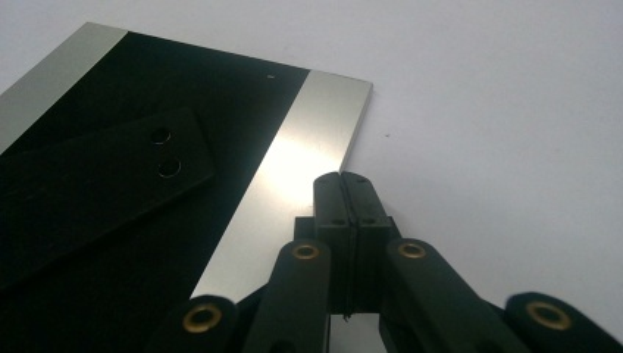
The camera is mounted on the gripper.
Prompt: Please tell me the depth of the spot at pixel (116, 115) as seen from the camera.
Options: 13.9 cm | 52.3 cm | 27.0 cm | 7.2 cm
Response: 13.9 cm

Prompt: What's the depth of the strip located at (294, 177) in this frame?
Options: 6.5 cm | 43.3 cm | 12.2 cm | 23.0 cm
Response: 12.2 cm

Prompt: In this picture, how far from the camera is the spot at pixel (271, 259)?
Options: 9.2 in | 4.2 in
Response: 4.2 in

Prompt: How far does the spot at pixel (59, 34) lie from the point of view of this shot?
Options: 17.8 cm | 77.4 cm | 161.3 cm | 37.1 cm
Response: 17.8 cm

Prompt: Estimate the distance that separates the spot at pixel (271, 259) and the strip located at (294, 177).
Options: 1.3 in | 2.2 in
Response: 1.3 in

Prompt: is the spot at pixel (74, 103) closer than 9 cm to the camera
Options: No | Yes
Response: No

